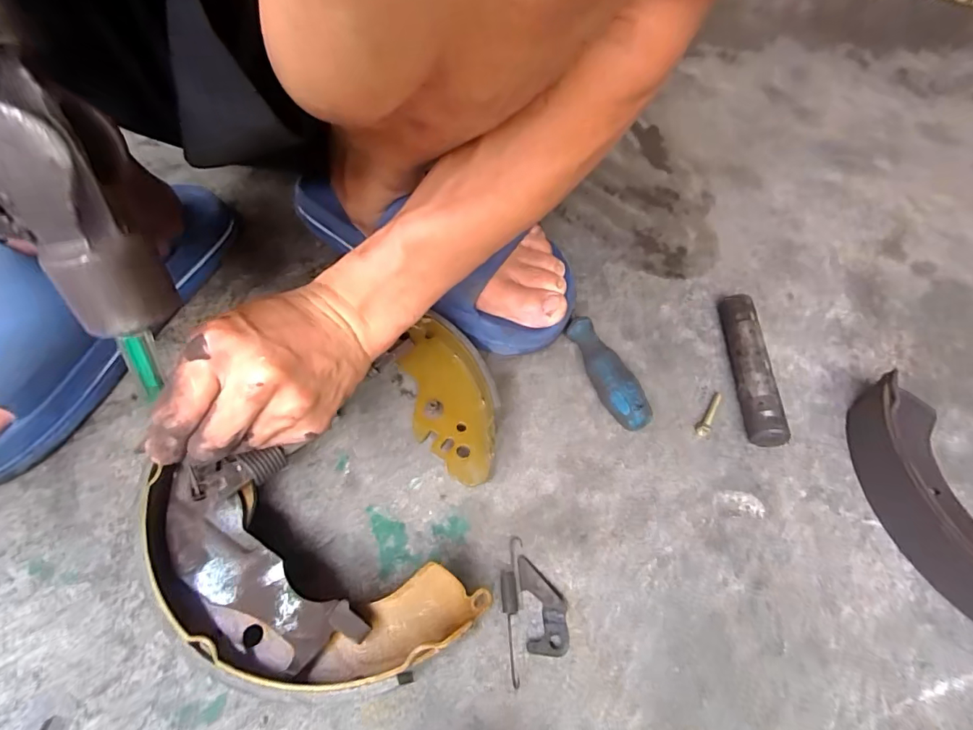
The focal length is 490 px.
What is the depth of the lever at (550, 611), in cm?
28.0
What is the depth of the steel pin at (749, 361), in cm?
37.2
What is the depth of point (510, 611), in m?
0.276
